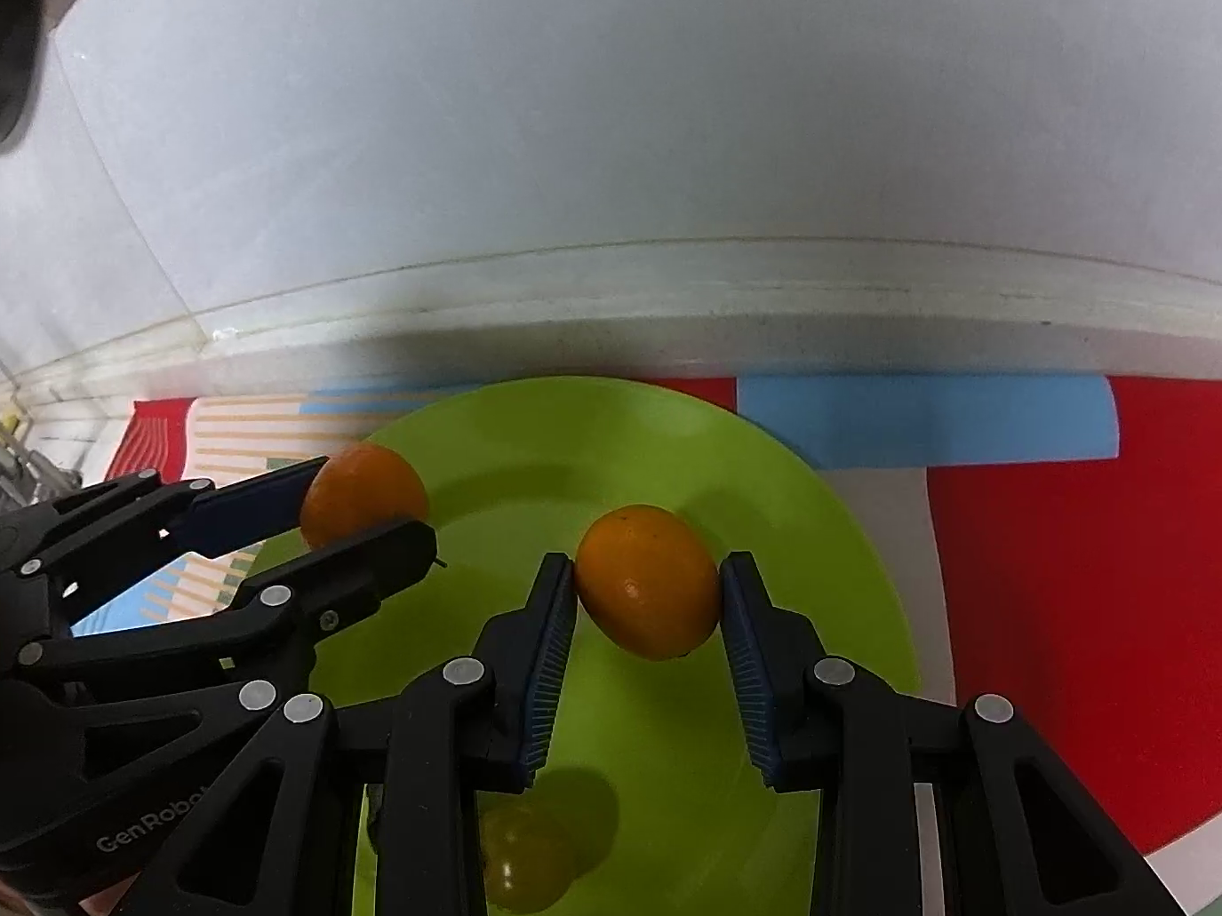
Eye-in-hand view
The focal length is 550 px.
the patchwork-print cloth z distance from camera: 14 centimeters
the smoother orange @ [646, 577] camera distance: 11 centimeters
true distance the smoother orange @ [646, 577] to the patchwork-print cloth @ [1071, 573]: 14 centimeters
required jaw opening for the smoother orange @ [646, 577]: 3 centimeters
